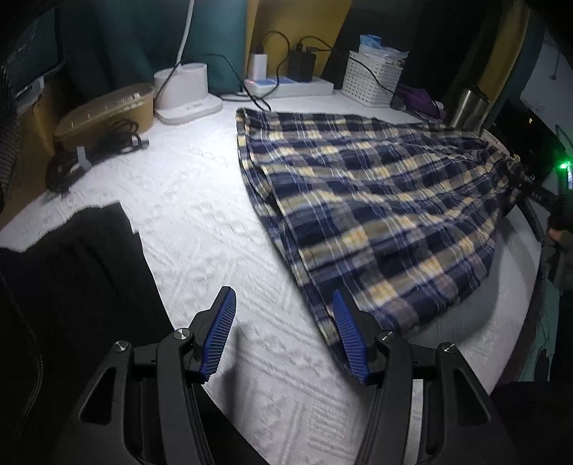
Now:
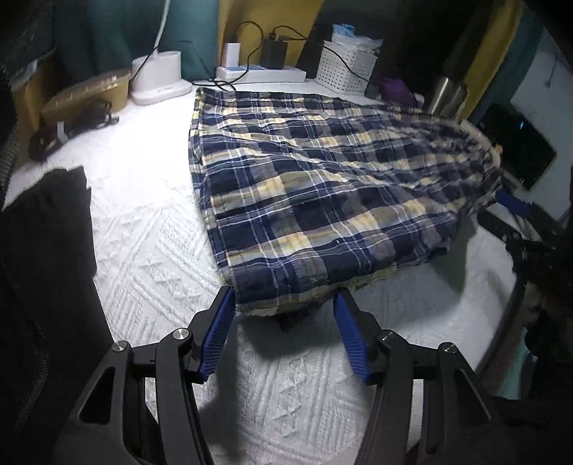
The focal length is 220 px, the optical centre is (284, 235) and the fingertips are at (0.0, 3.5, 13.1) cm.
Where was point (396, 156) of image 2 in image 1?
[439, 178]
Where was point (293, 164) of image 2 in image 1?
[369, 211]
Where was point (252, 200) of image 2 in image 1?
[340, 252]
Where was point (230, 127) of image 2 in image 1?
[288, 159]
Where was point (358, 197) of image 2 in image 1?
[426, 243]
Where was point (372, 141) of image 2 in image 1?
[418, 166]
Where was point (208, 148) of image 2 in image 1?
[281, 191]
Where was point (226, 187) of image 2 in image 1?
[312, 239]
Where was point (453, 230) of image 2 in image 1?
[492, 255]
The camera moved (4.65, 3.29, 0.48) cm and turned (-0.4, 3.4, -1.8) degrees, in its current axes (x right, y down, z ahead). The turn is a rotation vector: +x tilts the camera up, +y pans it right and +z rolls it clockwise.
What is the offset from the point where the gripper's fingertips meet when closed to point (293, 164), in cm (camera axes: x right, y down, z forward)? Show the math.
Same point in image 1: (369, 211)
Lens distortion: small
Without the rotation = (369, 211) rotated by (0.4, -3.4, 1.8) degrees = (355, 212)
Parallax in x = 355 - 293 = 62 px
Pixels from centre = 355 - 284 = 71 px
Depth = (focal length × move right - pixels from centre × move ahead) / parallax = (220 × 4.65 - 71 × 0.48) / 62 = (1023 - 34.08) / 62 = 988.92 / 62 = 16.0 cm
Right of the camera ≈ 0.6 cm
Down from the camera ≈ -5.4 cm
From the fingertips = (right, down, depth) - fingertips = (0.6, -5.4, 16.0) - (0.0, 3.5, 13.1) = (0.6, -8.9, 2.9) cm
Would closing now pinch that exact spot? no
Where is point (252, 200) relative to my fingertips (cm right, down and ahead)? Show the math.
Same point in image 1: (340, 252)
Lens distortion: small
Without the rotation = (340, 252) rotated by (0.4, -3.4, 1.8) degrees = (326, 252)
Parallax in x = 326 - 252 = 74 px
Pixels from centre = 326 - 284 = 42 px
Depth = (focal length × move right - pixels from centre × move ahead) / parallax = (220 × 4.65 - 42 × 0.48) / 74 = (1023 - 20.16) / 74 = 1002.84 / 74 = 13.6 cm
Right of the camera = (x - centre x) × depth / focal length = (252 - 284) × 13.6 / 220 = -2.0 cm
Down from the camera = (y - centre y) × depth / focal length = (200 - 235) × 13.6 / 220 = -2.2 cm
From the fingertips = (right, down, depth) - fingertips = (-2.0, -2.2, 13.6) - (0.0, 3.5, 13.1) = (-2.0, -5.7, 0.5) cm
Would closing now pinch that exact spot? no
